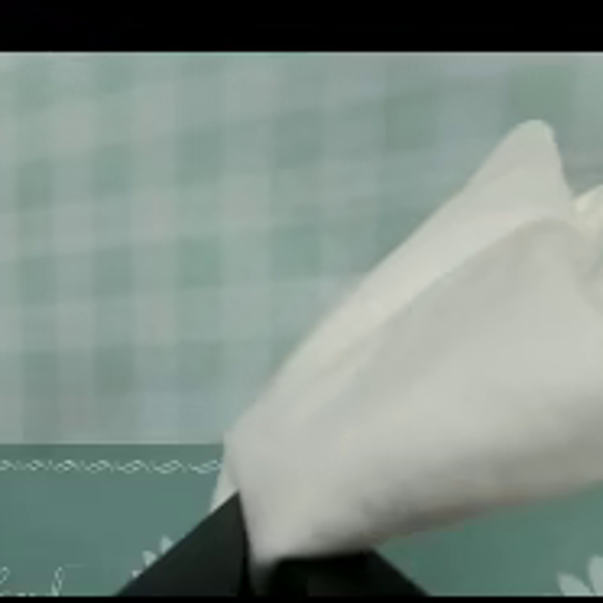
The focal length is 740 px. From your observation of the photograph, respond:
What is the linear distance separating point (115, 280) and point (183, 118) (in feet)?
0.45

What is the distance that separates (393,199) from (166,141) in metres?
0.18

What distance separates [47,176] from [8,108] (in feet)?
0.21

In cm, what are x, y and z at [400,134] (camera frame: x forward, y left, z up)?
(49.9, -6.4, 10.8)

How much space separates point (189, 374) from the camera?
57.0 cm

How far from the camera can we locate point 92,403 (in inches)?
23.63

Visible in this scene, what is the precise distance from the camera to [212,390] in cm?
56.2

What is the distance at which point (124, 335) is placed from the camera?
0.59 m

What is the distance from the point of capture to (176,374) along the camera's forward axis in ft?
1.88

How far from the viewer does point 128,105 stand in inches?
22.84

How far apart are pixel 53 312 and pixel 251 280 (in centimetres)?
18.3

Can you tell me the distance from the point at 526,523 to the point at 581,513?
0.110 feet

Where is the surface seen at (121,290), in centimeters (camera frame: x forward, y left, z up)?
(59.0, 14.4, 0.9)

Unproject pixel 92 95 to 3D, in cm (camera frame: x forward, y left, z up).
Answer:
(59.2, 16.5, 16.2)

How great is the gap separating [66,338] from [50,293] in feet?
0.13

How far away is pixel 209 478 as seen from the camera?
1.835 feet

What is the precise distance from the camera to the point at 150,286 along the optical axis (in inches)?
22.82

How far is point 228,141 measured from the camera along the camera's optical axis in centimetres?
54.8
